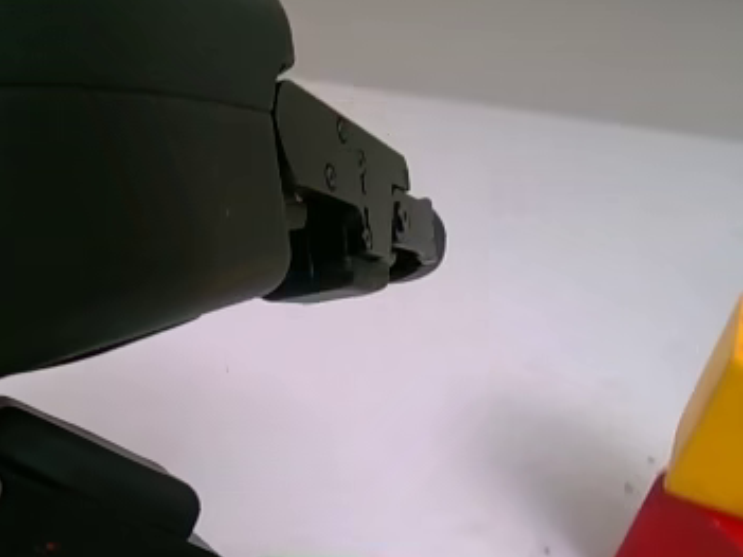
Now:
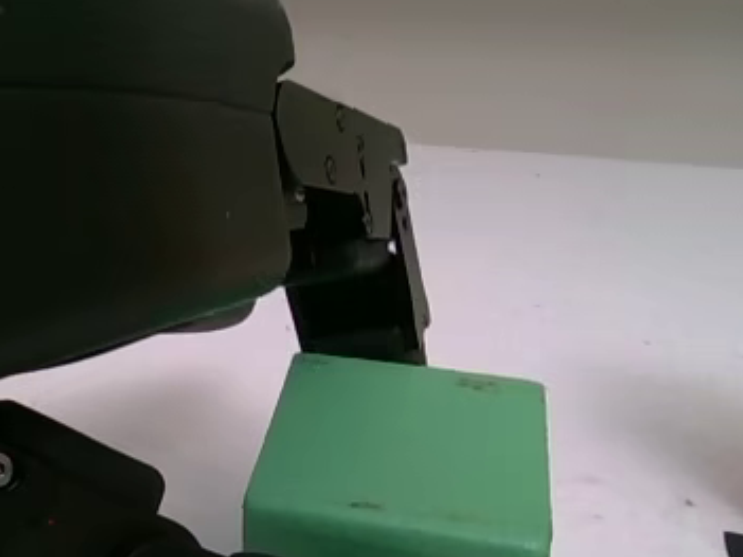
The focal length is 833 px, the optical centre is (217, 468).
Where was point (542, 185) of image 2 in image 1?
[456, 155]
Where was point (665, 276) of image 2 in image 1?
[555, 281]
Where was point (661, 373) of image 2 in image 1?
[539, 404]
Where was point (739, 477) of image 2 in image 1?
[587, 521]
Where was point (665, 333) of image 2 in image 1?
[547, 355]
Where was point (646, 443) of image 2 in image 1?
[519, 486]
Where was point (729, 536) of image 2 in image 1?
out of view
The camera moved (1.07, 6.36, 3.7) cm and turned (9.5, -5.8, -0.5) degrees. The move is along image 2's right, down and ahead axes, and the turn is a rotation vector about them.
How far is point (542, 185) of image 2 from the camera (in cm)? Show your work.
Match in image 1: (456, 155)
Lens distortion: small
With the camera's turn undone = (456, 155) rotated by (-9.5, 5.8, 0.5) degrees = (539, 299)
Shift in y = 299 − 185 = 114 px
Pixels from centre = 299 − 468 = -169 px
Depth = (focal length × move down − pixels from centre × move ahead) / shift = (833 × 6.36 − (-169) × 3.7) / 114 = (5297.88 − (-625.3)) / 114 = 5923.18 / 114 = 52.0 cm
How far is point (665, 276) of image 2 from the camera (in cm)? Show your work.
Match in image 1: (555, 281)
Lens distortion: small
With the camera's turn undone = (555, 281) rotated by (-9.5, 5.8, 0.5) degrees = (650, 420)
Shift in y = 420 − 276 = 144 px
Pixels from centre = 420 − 468 = -48 px
Depth = (focal length × move down − pixels from centre × move ahead) / shift = (833 × 6.36 − (-48) × 3.7) / 144 = (5297.88 − (-177.6)) / 144 = 5475.48 / 144 = 38.0 cm
